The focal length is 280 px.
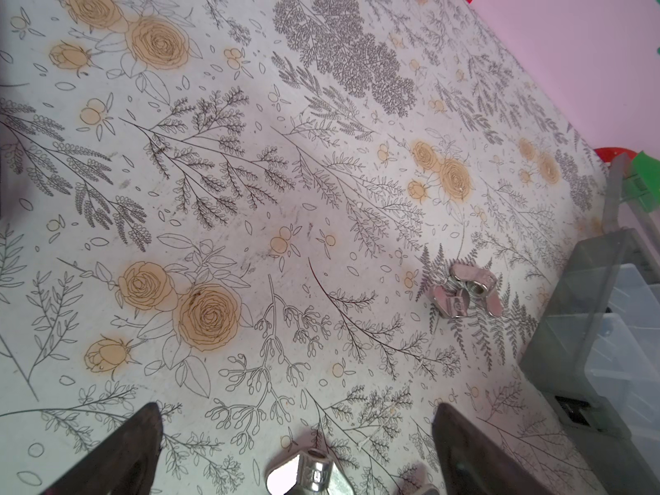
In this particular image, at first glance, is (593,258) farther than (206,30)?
Yes

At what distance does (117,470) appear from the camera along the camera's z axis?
0.204 feet

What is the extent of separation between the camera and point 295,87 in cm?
23.7

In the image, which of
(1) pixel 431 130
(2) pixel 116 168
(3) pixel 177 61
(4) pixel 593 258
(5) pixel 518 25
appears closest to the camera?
(2) pixel 116 168

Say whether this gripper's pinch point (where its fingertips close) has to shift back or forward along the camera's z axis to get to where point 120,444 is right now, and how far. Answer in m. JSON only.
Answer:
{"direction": "back", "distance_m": 0.025}

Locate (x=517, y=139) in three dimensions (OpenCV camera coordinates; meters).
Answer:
(0.226, -0.122, 0.374)

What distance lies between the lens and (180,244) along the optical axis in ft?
0.551

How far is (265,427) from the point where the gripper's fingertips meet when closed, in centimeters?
9.7

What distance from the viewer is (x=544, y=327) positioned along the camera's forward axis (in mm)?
296

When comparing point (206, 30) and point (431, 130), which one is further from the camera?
point (431, 130)

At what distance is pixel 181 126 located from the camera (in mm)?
185

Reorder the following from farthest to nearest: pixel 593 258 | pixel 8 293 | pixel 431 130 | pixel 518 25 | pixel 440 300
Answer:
pixel 518 25 > pixel 593 258 > pixel 431 130 > pixel 440 300 > pixel 8 293

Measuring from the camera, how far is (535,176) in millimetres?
372

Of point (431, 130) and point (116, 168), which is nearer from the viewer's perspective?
point (116, 168)

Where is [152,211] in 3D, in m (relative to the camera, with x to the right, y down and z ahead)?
(-0.113, -0.021, 0.165)

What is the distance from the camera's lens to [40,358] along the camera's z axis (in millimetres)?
125

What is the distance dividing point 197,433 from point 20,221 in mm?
148

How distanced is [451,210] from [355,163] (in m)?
0.111

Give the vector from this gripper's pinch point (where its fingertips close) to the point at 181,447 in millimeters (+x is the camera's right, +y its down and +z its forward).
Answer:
(-73, 52, 54)

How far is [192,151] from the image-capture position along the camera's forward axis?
7.28 inches

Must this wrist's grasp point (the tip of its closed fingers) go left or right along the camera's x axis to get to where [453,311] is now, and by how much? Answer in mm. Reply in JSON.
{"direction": "right", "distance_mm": 112}

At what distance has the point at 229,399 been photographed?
0.530ft

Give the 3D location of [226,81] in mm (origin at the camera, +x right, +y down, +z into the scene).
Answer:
(-80, -118, 209)

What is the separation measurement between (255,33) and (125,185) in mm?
160

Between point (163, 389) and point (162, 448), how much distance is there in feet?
0.096

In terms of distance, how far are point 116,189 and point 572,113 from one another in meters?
0.587

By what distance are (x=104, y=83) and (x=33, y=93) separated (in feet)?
0.124
